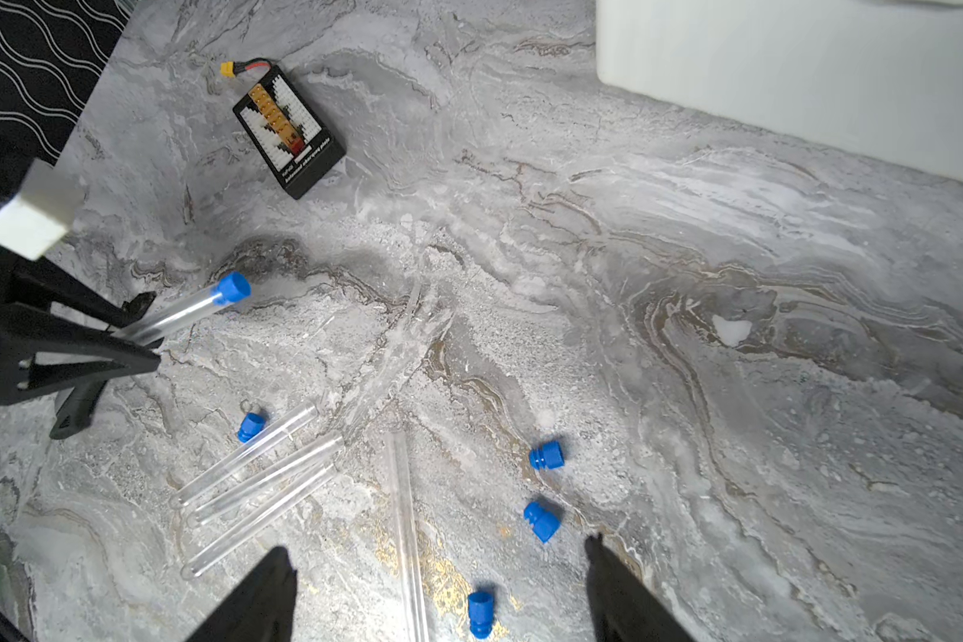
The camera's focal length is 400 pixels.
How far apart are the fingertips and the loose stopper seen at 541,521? The gap is 6.6 inches.
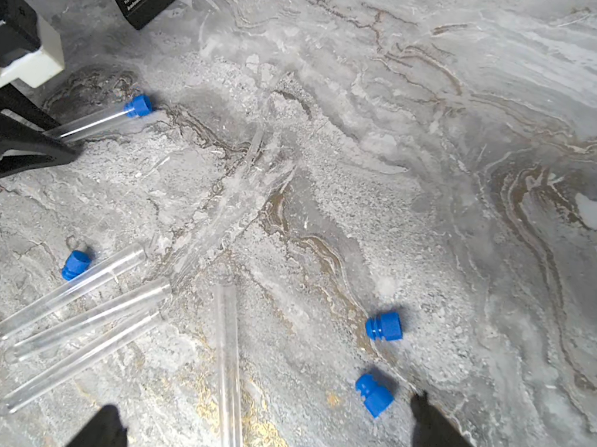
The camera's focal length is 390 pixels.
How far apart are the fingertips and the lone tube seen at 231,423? The gap is 7.4 inches.
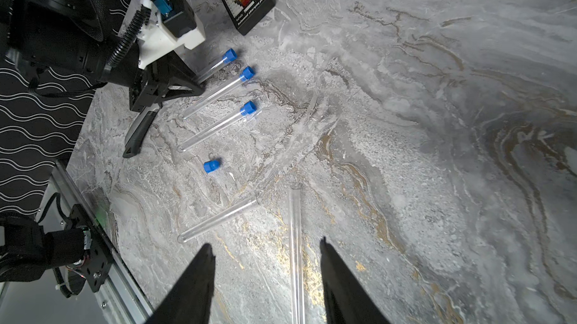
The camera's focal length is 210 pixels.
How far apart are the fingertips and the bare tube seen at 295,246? The gap is 6.5 inches.
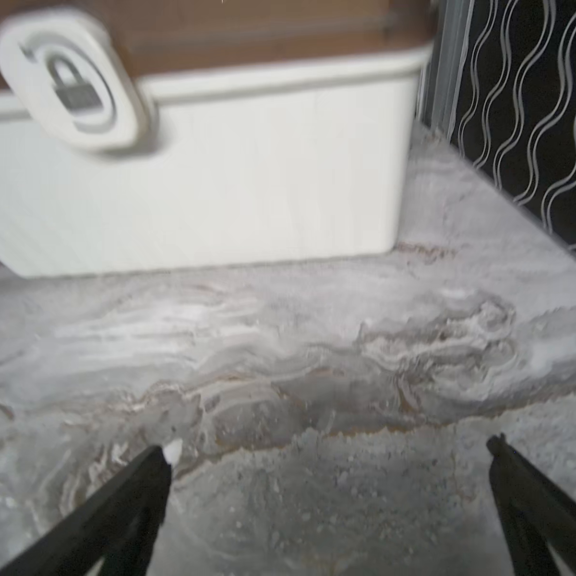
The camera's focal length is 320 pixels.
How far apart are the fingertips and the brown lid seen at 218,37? The gap is 6.5 inches.
